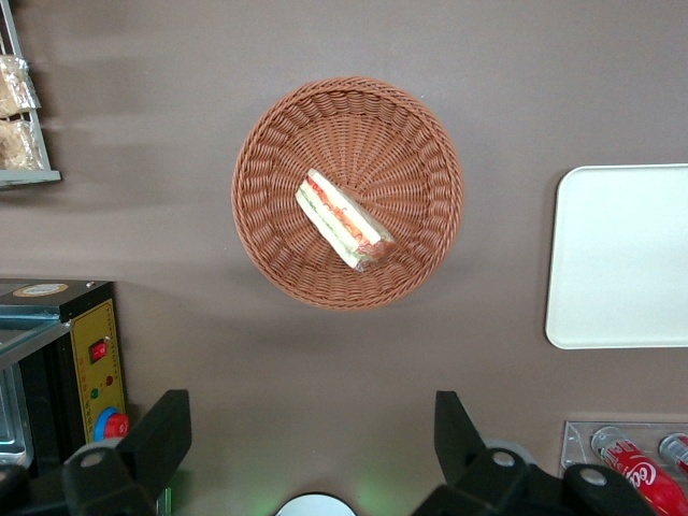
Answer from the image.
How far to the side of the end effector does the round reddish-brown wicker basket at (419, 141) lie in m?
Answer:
Something like 0.107 metres to the right.
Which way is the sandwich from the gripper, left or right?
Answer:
Right, I think.
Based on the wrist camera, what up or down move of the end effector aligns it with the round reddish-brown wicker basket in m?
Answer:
Move 0.145 metres up.
